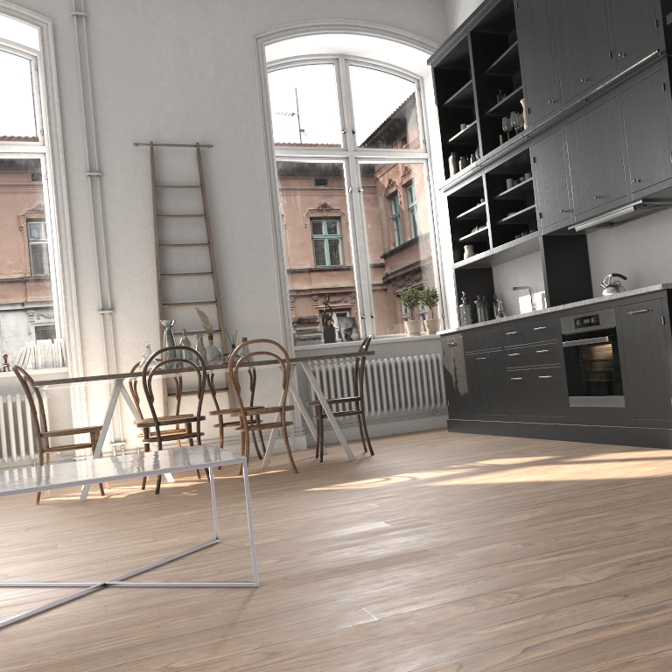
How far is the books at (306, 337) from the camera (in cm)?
747.6
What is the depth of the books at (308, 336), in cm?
749.4
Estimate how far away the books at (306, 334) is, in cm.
749.6
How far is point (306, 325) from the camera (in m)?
7.486
